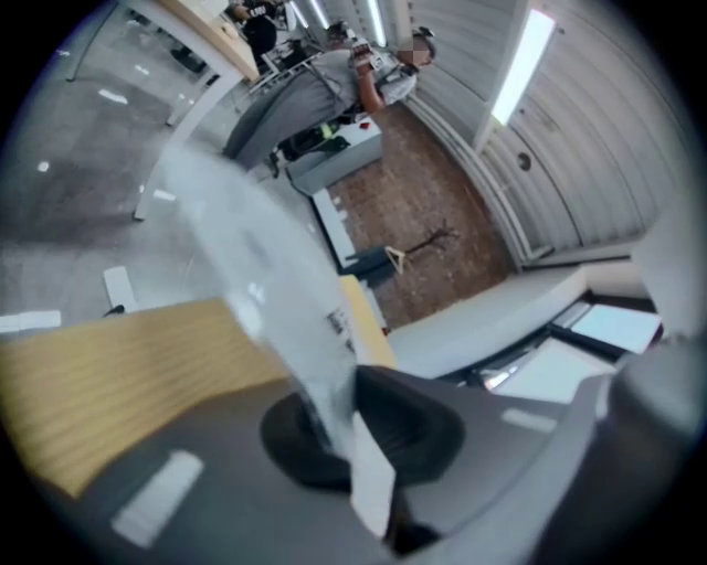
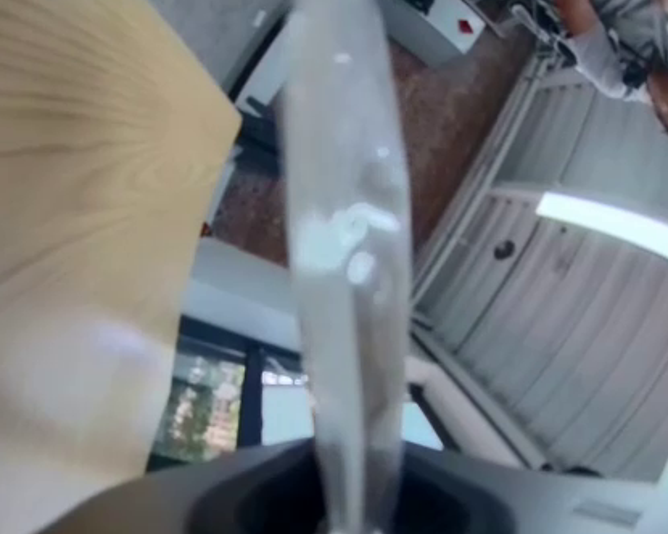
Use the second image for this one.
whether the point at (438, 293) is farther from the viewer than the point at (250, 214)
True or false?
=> true
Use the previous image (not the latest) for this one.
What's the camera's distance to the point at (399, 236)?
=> roughly 2.32m
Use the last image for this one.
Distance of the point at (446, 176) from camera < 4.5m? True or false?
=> true
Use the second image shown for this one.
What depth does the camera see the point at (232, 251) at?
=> roughly 2.13m
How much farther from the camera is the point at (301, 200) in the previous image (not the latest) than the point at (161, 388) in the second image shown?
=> 1.91m
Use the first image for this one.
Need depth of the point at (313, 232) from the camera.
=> roughly 2.25m
